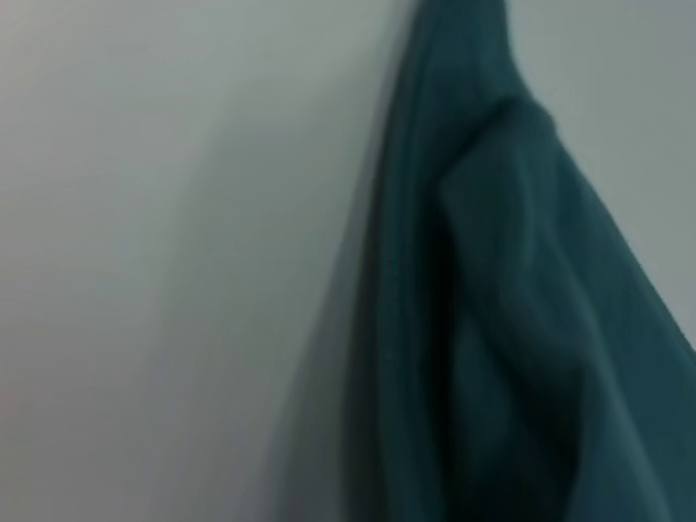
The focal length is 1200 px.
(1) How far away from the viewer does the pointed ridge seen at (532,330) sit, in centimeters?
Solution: 24.0
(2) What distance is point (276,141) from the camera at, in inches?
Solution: 8.7
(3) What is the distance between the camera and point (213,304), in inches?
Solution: 7.7
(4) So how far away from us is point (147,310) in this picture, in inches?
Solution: 7.2
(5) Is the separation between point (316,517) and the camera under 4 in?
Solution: no
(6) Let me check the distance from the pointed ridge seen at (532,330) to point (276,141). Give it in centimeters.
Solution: 6.4
